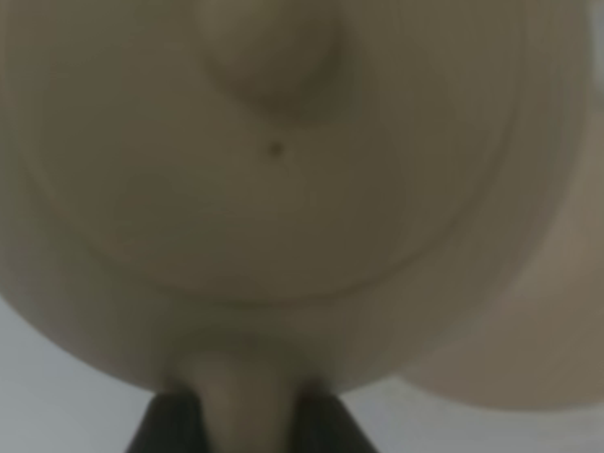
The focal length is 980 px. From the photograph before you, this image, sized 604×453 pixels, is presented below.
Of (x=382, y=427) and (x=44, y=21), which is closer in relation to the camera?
(x=44, y=21)

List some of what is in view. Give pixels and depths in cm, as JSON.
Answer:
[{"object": "teapot", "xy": [258, 72], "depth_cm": 14.3}]

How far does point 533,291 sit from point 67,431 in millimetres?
175

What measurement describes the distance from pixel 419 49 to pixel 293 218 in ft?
0.10

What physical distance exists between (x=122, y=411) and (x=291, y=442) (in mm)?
241

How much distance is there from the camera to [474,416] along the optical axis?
315mm

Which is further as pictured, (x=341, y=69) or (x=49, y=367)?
(x=49, y=367)

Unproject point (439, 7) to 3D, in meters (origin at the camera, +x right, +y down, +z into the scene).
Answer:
(0.020, -0.032, 0.145)

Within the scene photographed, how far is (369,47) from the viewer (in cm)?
14.4

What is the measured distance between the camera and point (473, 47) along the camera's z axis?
147mm

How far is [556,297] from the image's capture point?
263 millimetres

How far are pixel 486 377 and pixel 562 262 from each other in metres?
0.04

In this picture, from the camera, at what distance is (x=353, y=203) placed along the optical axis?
0.470 feet

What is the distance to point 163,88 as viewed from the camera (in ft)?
0.46

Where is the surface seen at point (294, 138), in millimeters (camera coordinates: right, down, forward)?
(-1, -13, 143)

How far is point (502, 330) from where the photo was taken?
0.892ft

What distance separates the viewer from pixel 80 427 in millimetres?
347

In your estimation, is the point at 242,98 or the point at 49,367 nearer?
the point at 242,98
